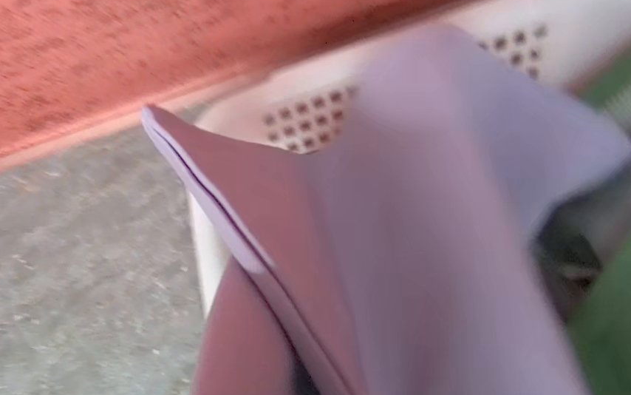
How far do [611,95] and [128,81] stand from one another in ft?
1.12

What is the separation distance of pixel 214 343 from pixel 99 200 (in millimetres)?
336

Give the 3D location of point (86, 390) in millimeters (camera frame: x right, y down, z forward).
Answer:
(-168, 134, 338)

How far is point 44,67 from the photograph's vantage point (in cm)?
38.1

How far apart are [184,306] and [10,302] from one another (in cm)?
15.6

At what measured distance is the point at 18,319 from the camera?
1.190ft

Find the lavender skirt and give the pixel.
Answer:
(439,314)

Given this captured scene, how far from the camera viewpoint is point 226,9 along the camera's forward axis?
402mm

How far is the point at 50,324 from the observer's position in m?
0.36

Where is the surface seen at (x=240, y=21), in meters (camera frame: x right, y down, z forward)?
(-0.065, -0.137, 0.417)

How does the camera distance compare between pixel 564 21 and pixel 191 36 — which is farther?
pixel 191 36

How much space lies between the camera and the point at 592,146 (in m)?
0.28

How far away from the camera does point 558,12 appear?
1.038 ft

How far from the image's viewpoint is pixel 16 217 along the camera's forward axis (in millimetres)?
403

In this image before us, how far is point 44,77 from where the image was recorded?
15.39 inches

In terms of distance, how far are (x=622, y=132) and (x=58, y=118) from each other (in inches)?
16.40

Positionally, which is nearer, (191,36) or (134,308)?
(134,308)
